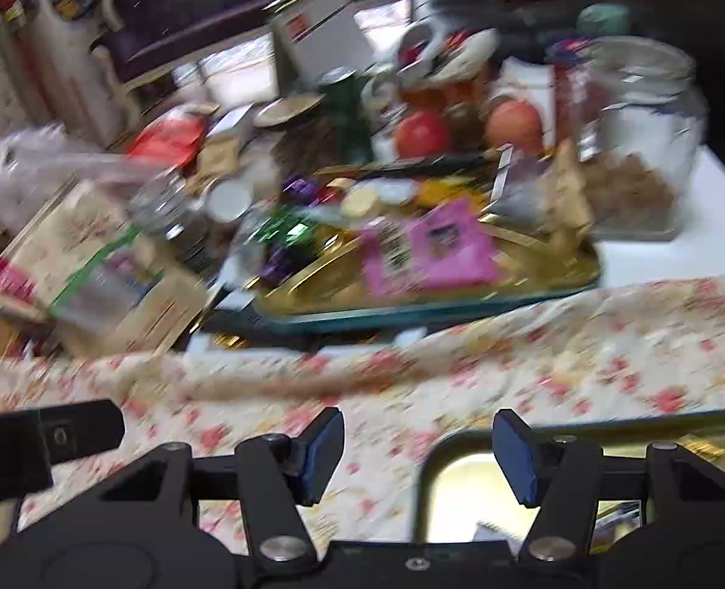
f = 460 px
| estimated 3D distance, the spot at pixel column 589, row 147 to the floral cloth located at column 655, row 345 | 0.19 m |
| estimated 3D distance, the spot at pixel column 134, row 102 to the pink packet located at column 433, row 248 | 2.43 m |
| estimated 3D distance, the spot at pixel column 105, row 297 to the spot at pixel column 167, row 57 | 2.09 m |
| estimated 3D distance, the spot at pixel column 395, row 18 to the spot at pixel column 132, row 18 | 1.54 m |
| the pink packet located at column 433, row 248 range from camera | 0.36 m |
| the floral cloth located at column 655, row 345 depth value | 0.31 m |
| depth of the spot at pixel column 134, row 102 | 2.12 m |
